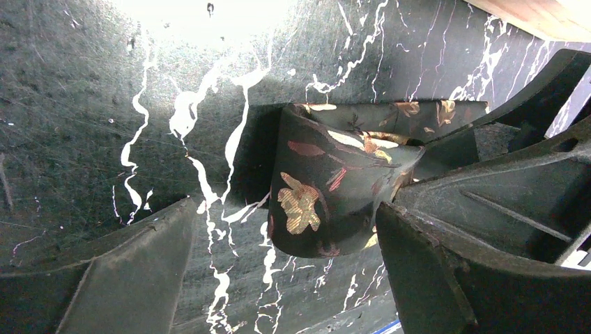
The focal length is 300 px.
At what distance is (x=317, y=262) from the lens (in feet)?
0.753

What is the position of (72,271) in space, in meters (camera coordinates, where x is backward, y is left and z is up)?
(-0.065, 0.047, -0.022)

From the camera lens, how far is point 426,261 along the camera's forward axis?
0.094 metres

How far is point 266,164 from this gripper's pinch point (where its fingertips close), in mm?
29

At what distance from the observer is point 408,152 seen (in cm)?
15.1

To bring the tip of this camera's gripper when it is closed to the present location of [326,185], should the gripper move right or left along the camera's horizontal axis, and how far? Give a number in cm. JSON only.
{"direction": "right", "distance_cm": 1.9}

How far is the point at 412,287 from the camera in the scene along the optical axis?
0.346ft

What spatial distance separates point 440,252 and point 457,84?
201 millimetres

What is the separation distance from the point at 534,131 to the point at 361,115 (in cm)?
10.6

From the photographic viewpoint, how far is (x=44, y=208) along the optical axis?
0.116 meters

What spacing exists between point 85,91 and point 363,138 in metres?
0.112

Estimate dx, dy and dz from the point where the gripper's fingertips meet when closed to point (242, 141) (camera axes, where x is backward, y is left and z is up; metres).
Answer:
(-0.003, 0.021, 0.032)

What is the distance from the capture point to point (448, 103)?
22.9 cm

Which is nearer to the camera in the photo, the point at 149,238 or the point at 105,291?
the point at 105,291

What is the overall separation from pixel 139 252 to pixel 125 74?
6.7cm

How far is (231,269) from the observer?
0.602ft

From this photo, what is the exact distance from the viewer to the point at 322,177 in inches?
5.27

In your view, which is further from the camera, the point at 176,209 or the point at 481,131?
the point at 481,131

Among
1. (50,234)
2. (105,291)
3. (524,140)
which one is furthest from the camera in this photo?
(524,140)

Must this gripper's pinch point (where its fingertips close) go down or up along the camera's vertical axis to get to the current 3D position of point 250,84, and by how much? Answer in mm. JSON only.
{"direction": "up", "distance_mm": 58}

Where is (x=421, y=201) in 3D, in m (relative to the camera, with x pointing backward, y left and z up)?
(-0.163, -0.072, -0.017)

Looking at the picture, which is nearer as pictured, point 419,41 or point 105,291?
point 105,291

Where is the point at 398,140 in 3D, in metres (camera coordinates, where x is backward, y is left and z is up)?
(-0.217, -0.078, 0.021)

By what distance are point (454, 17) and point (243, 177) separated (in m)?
0.181

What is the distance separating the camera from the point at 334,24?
155mm

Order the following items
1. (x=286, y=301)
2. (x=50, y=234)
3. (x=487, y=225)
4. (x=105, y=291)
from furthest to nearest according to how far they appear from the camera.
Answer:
(x=286, y=301) → (x=487, y=225) → (x=50, y=234) → (x=105, y=291)

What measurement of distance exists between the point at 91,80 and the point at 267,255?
0.137 meters
